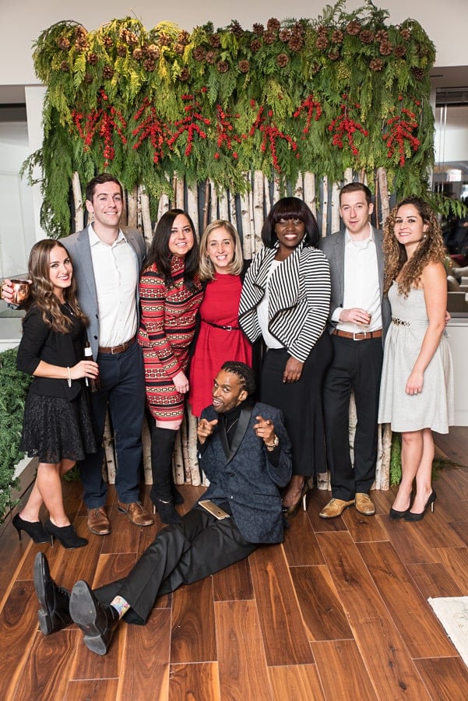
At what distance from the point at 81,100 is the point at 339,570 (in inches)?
115

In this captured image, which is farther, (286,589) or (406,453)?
(406,453)

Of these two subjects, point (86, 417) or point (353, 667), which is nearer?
point (353, 667)

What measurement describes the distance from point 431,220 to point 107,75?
197 cm

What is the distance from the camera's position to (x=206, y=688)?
2252 millimetres

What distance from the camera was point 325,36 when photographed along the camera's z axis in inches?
138

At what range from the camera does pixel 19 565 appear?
3.10 meters

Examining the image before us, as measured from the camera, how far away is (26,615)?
2701mm

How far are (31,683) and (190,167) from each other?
278cm

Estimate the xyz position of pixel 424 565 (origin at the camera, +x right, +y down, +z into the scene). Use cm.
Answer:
(91, 103, 305)

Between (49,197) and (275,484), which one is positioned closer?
(275,484)

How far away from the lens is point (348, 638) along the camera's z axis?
8.24 feet

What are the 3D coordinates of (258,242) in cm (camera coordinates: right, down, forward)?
(15, -67, 391)

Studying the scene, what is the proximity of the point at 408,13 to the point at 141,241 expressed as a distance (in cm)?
221

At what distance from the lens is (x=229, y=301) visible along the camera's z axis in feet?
11.5

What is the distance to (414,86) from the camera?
3605 mm

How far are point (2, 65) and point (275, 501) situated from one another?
3.17m

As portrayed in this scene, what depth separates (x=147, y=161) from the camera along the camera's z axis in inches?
149

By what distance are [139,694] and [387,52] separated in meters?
3.34

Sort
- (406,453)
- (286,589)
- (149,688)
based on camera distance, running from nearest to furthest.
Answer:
(149,688) → (286,589) → (406,453)

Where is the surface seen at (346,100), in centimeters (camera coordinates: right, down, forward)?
(65, -143, 364)

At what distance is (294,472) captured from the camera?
3578mm

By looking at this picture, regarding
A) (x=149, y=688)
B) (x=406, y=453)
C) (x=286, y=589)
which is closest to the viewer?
(x=149, y=688)
